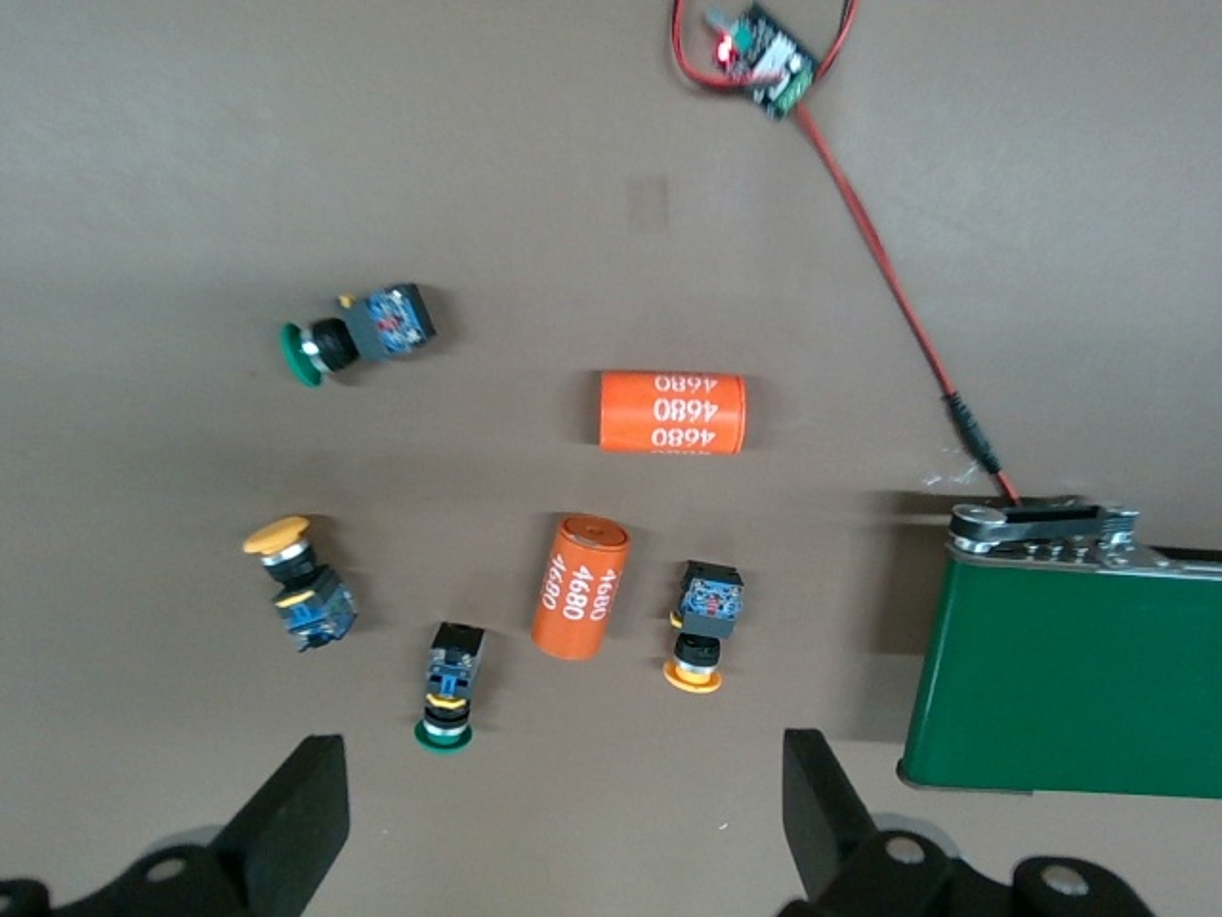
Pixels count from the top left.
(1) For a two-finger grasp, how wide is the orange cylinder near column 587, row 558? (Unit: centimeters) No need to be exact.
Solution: Around 4 cm
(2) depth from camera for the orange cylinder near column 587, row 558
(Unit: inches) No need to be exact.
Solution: Around 17 in
